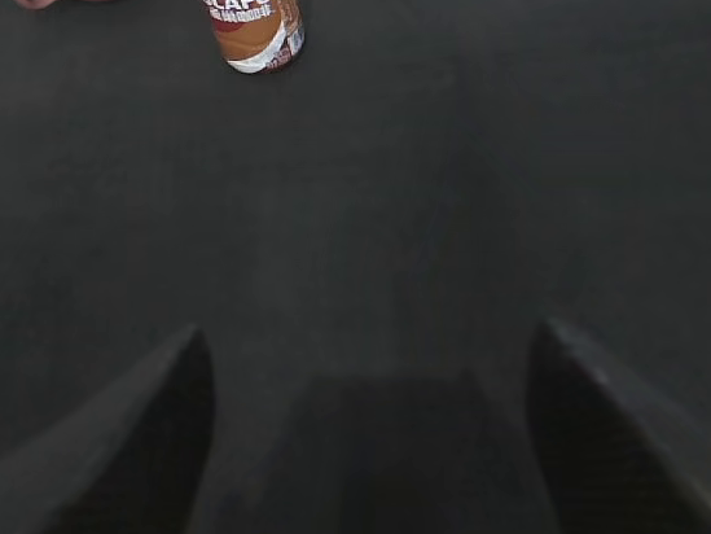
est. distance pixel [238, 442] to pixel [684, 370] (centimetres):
16.8
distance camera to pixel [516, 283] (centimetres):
26.3
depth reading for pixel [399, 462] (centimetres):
23.3
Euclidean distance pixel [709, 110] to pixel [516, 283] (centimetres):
13.3
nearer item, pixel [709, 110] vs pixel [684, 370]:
pixel [684, 370]
